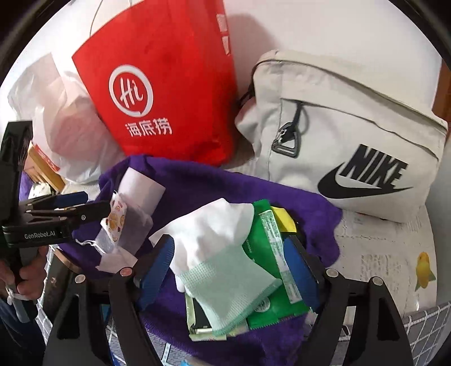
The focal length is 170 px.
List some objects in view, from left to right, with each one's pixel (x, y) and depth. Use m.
- white tissue roll: [145, 192]; 0.214 m
- purple cloth: [189, 186]; 0.253 m
- white and green cloth: [210, 263]; 0.129 m
- green plastic package: [263, 245]; 0.158 m

